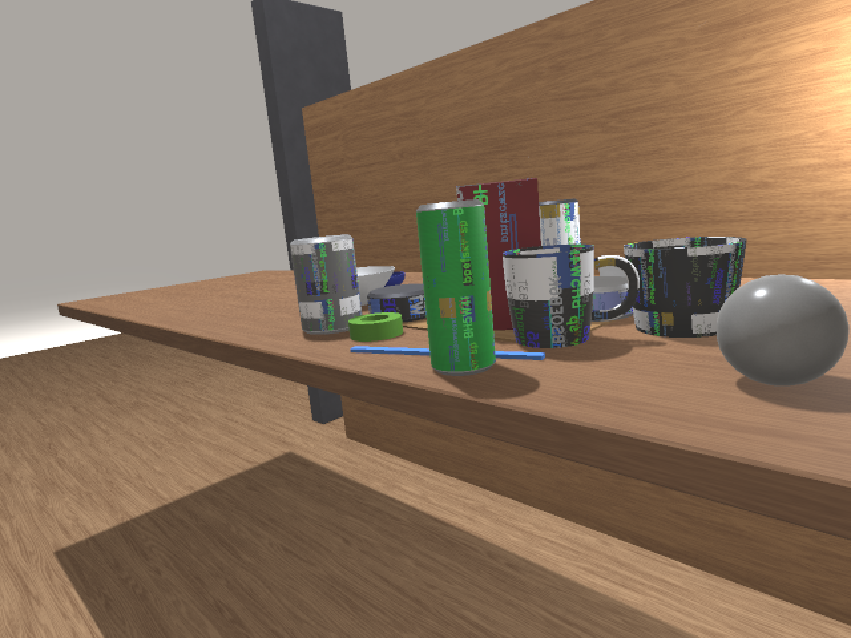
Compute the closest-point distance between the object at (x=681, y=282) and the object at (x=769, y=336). 8cm
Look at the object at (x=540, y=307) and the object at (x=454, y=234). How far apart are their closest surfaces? 4cm
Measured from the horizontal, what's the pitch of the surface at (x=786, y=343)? 89°
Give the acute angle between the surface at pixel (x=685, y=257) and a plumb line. 6°
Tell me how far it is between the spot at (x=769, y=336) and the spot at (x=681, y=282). 15cm
